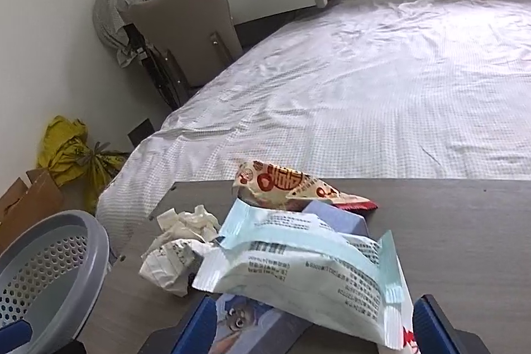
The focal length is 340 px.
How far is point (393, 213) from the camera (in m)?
0.257
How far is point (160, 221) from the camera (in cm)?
25.8
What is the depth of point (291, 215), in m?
0.197
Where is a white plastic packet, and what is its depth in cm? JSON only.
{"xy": [282, 259], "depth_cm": 16.3}
